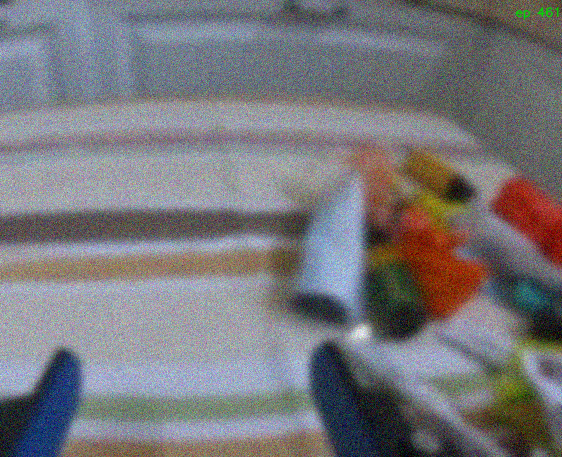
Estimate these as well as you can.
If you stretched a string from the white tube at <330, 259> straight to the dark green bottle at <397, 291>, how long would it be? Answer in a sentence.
The Euclidean distance from the white tube at <330, 259> to the dark green bottle at <397, 291> measures 3.9 centimetres.
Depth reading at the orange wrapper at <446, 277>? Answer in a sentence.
The camera is separated from the orange wrapper at <446, 277> by 21.8 centimetres.
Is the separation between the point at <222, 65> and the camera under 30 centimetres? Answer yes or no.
no
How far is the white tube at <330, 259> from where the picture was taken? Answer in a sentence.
From the lens, the white tube at <330, 259> is about 22.4 centimetres away.
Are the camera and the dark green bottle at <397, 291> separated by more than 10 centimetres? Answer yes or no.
yes
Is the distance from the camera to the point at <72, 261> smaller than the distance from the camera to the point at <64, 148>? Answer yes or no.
yes
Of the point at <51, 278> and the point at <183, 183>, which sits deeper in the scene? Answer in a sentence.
Measured from the camera, the farther of the point at <51, 278> and the point at <183, 183> is the point at <183, 183>.
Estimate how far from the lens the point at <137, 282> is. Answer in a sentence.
Relative to the camera, the point at <137, 282> sits at a depth of 22.1 centimetres.
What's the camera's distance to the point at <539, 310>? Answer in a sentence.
The point at <539, 310> appears at a camera distance of 21.7 centimetres.
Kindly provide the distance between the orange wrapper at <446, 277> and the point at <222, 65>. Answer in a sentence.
A string stretched from the orange wrapper at <446, 277> to the point at <222, 65> would measure 62.9 centimetres.
